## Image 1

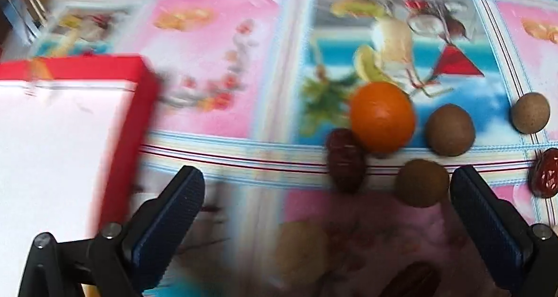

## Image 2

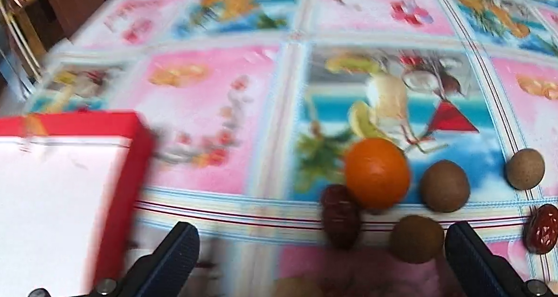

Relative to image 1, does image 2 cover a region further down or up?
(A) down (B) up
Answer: B
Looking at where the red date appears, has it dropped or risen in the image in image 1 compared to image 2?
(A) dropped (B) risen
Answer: B
